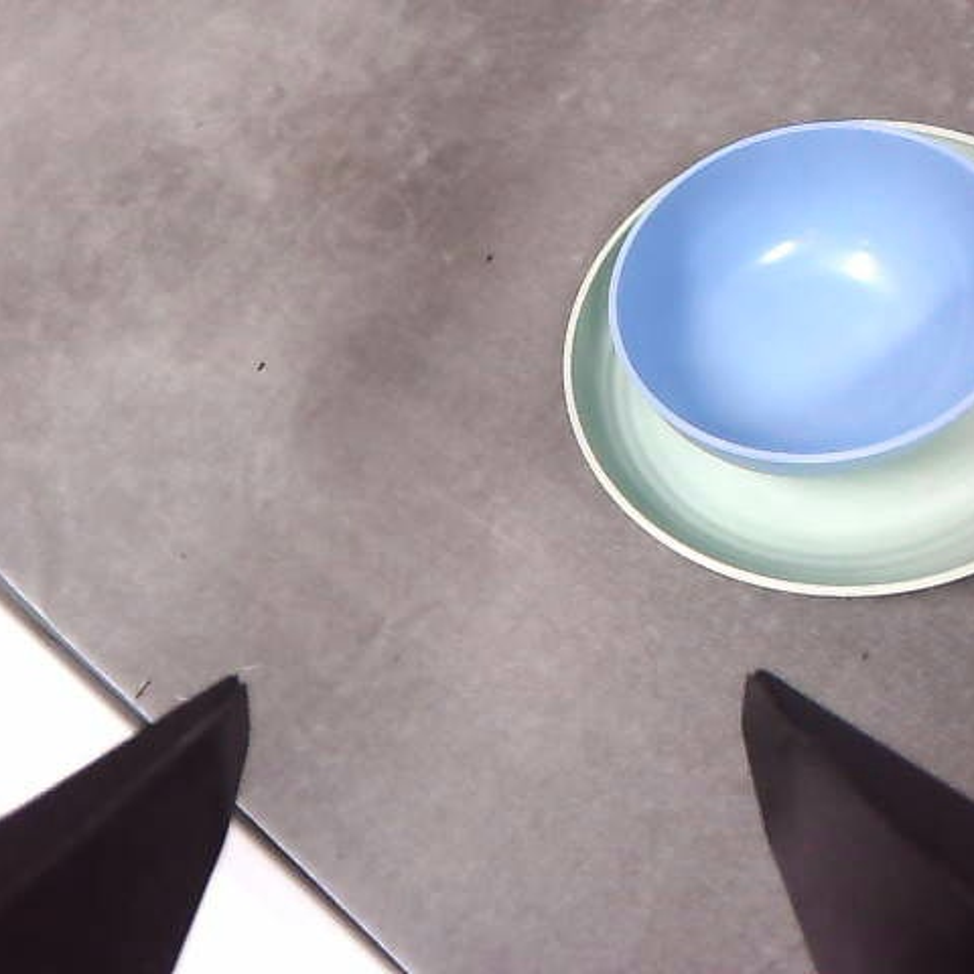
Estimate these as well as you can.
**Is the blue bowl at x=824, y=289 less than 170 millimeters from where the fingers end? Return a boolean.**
false

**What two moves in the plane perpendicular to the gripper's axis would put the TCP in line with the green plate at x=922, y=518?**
150 millimeters to the right and 57 millimeters down

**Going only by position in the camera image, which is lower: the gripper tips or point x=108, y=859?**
point x=108, y=859

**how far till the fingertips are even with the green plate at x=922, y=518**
approx. 194 millimeters

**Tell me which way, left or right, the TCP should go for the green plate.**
right

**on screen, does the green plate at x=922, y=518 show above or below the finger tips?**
above

